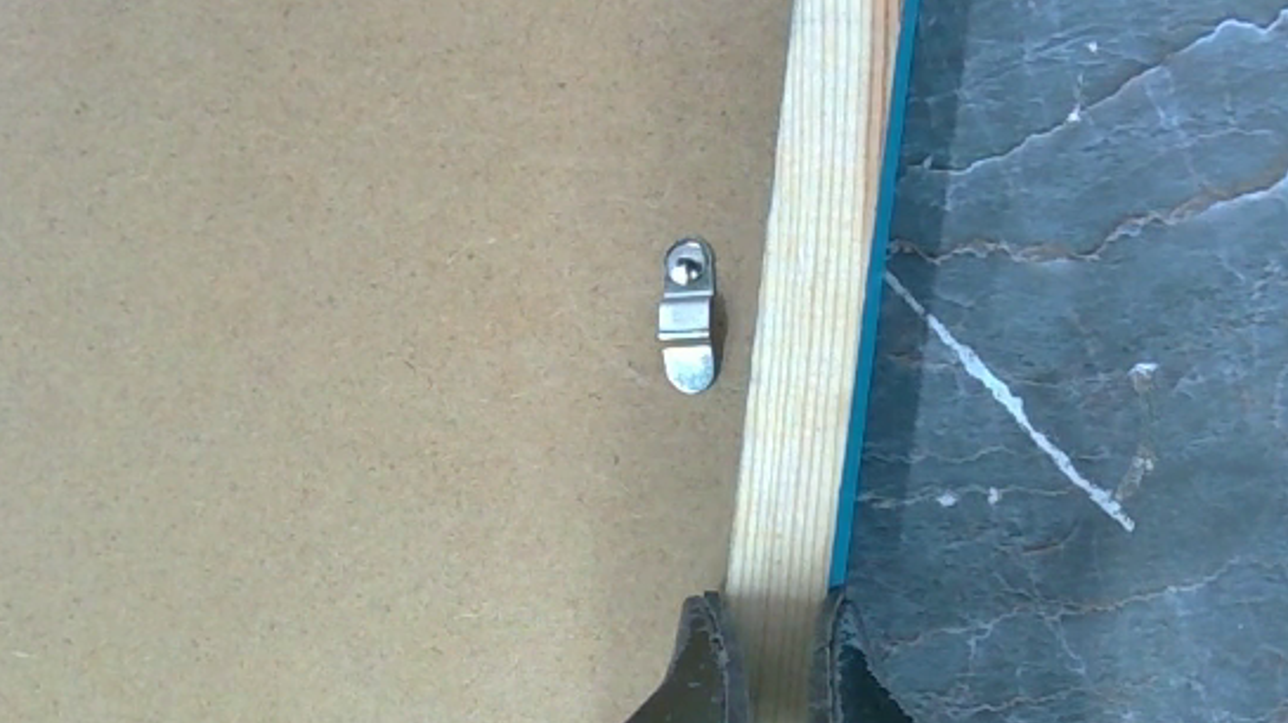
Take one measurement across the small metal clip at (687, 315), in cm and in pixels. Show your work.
Actual size ≈ 2.3 cm
Endpoints: (687, 239), (687, 393)
Size in pixels = 393 - 239 = 154 px
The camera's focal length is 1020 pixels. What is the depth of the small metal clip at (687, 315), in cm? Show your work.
Depth = focal length * actual size / size in pixels = 1020 * 2.3 / 154 = 15.2 cm
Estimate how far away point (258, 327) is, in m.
0.166
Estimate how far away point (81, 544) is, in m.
0.173
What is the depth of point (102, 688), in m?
0.175
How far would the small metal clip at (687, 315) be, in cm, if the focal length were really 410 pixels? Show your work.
Depth = focal length * actual size / size in pixels = 410 * 2.3 / 154 = 6.1 cm
